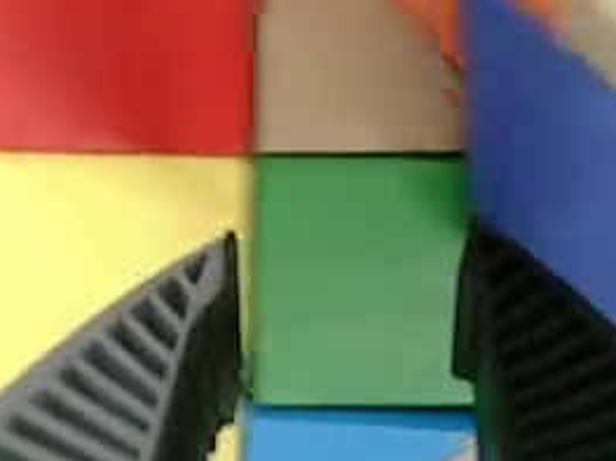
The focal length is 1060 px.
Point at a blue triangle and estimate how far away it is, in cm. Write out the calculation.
Pixel: (582, 174)
Edge pixels: (499, 231), (614, 92)
Apparent size = sqrt((614 - 499)**2 + (231 - 92)**2) = 180 px
True size ~ 2.0 cm
Distance from the camera = focal length * true size / apparent size = 1060 * 2.0 / 180 = 11.8 cm
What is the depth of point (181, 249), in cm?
12.2
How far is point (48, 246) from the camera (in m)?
0.122
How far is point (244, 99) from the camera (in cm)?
11.4
